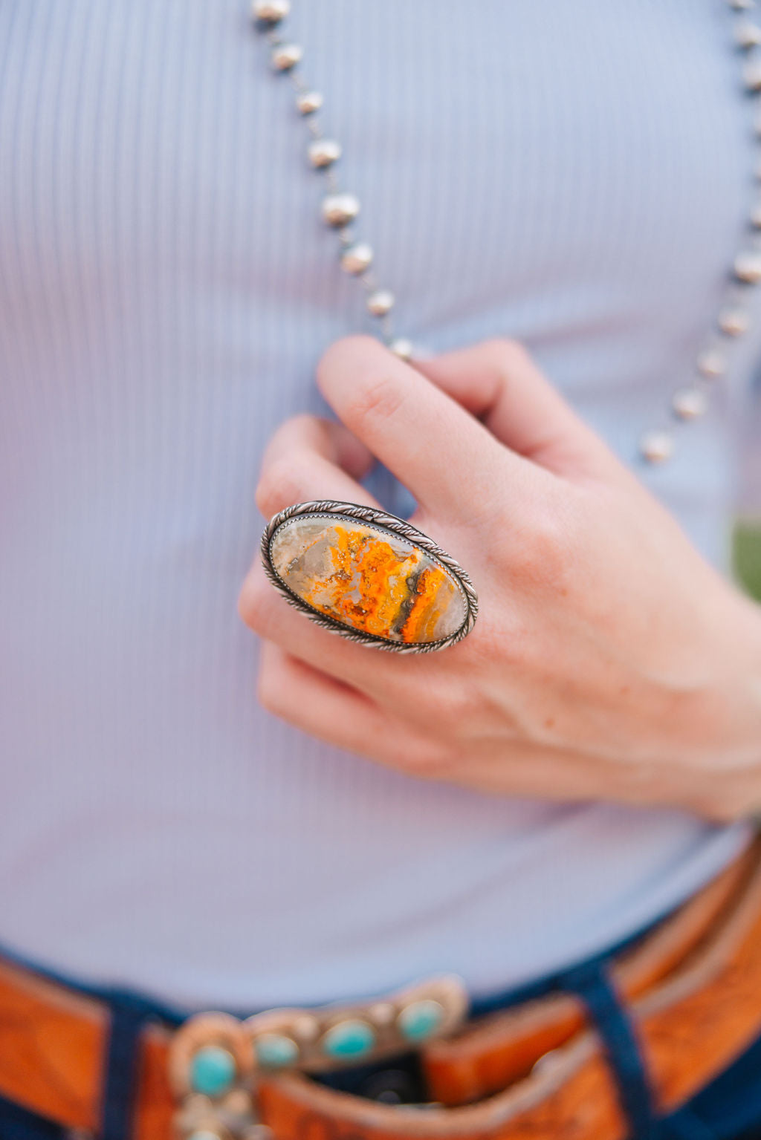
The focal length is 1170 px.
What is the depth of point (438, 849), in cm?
28.6
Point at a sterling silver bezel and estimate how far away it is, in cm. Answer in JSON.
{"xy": [380, 524], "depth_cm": 21.4}
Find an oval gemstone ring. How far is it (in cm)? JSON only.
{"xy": [368, 577], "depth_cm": 21.5}
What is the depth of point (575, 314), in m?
0.27
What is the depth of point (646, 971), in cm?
29.3
